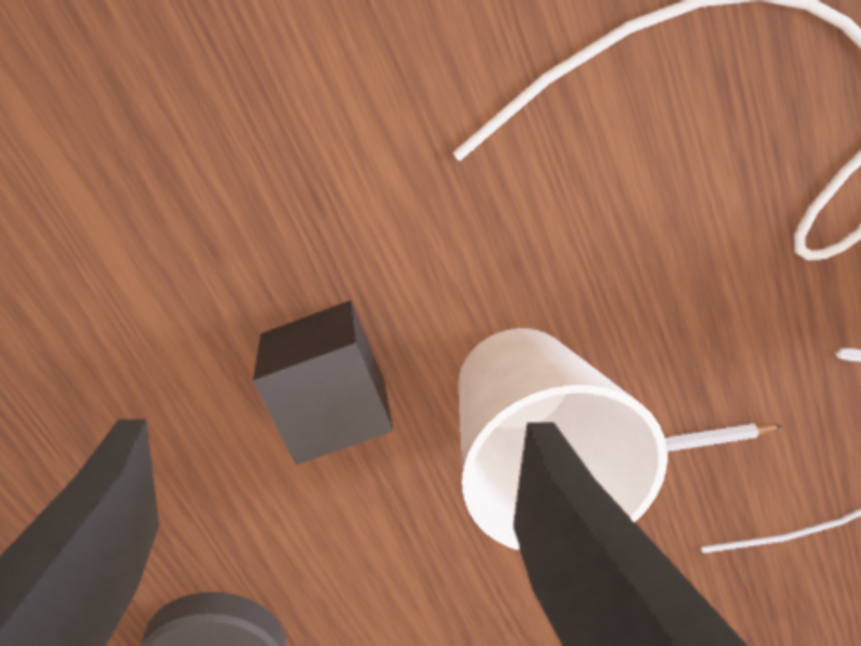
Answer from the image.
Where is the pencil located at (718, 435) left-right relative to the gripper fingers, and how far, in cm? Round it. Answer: right by 21 cm
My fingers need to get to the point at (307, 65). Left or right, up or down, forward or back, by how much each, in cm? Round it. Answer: left by 1 cm, up by 5 cm, forward by 23 cm
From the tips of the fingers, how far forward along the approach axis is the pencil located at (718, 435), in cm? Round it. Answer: 22 cm
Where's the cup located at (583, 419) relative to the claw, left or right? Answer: right
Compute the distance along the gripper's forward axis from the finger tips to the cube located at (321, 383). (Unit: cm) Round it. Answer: 18 cm
